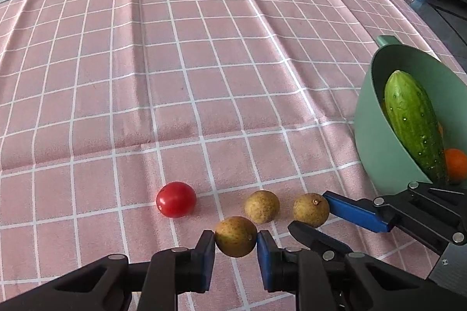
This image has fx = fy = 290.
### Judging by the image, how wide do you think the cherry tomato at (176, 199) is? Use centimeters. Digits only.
3

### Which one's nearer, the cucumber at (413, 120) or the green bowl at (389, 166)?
cucumber

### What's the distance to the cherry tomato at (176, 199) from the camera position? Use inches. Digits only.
8

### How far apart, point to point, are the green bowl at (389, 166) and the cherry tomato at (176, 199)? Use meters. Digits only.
0.17

